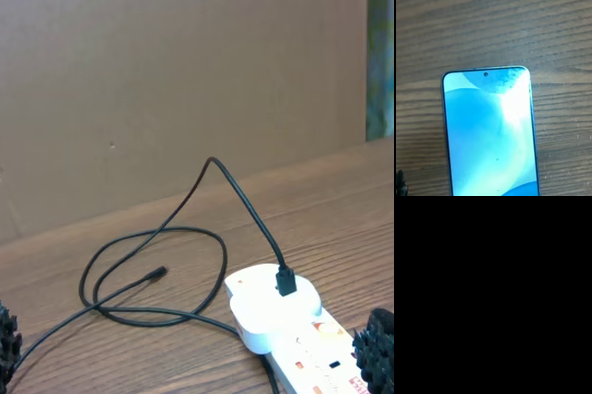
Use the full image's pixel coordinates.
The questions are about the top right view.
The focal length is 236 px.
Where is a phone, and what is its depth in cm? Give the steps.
Location: (492, 154)
Endpoints: (448, 155), (535, 148)
Apparent span = sqrt((535 - 448)^2 + (155 - 148)^2) = 87 px
True span ≈ 7.4 cm
Depth = focal length * true span / apparent span = 236 * 7.4 / 87 = 20.1 cm
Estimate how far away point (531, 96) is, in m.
0.211
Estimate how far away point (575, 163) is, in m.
0.218
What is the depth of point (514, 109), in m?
0.206
